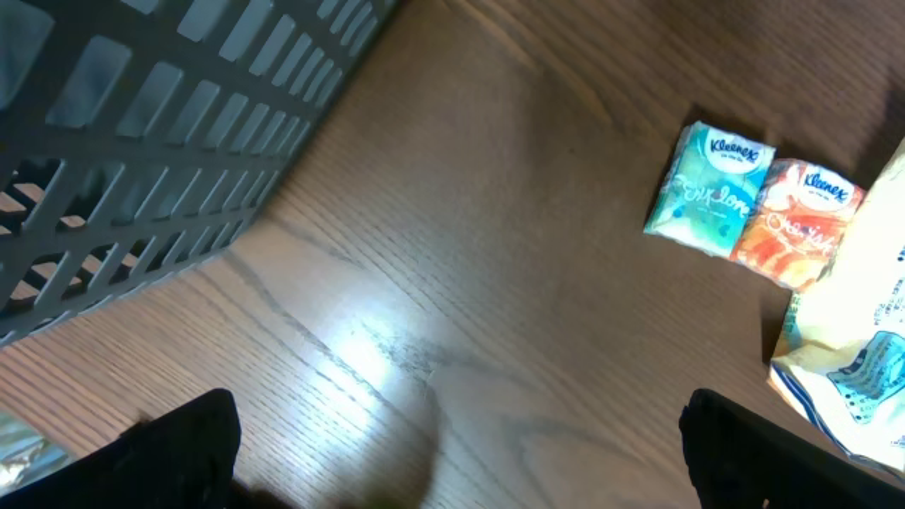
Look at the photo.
Q: Without touching the camera, which way should the teal tissue pack be moved sideways so that it's centred horizontally in the frame?
A: Left.
Q: The teal tissue pack is the destination. Which way should the grey basket at column 167, row 94 be pushed: left or right?
A: Right.
Q: Would getting the grey basket at column 167, row 94 to the teal tissue pack involve moving it closer to the camera or farther from the camera?
A: Farther.
Q: Is the teal tissue pack more than 0.9 inches wide from edge to edge?
A: Yes.
